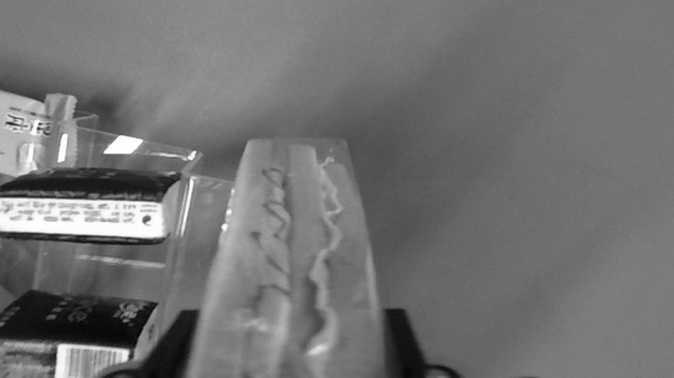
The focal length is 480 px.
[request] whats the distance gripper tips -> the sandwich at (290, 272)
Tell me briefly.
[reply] From the end effector fingertips to the sandwich at (290, 272) it is 24 mm.
